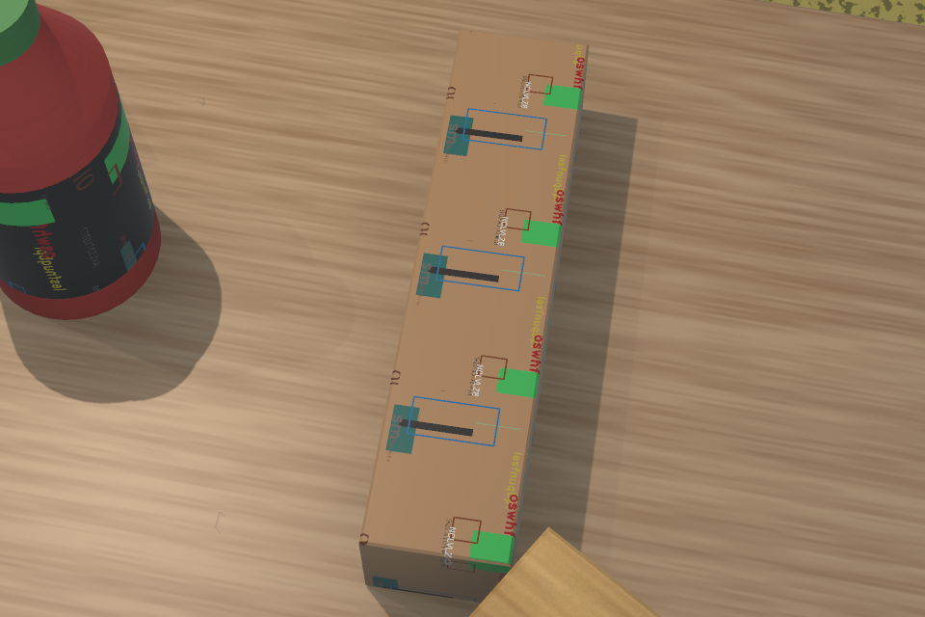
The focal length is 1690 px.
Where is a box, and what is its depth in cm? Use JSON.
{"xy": [476, 321], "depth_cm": 52.3}
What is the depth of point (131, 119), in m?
0.605
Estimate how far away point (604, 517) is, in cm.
53.4
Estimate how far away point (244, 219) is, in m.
0.586
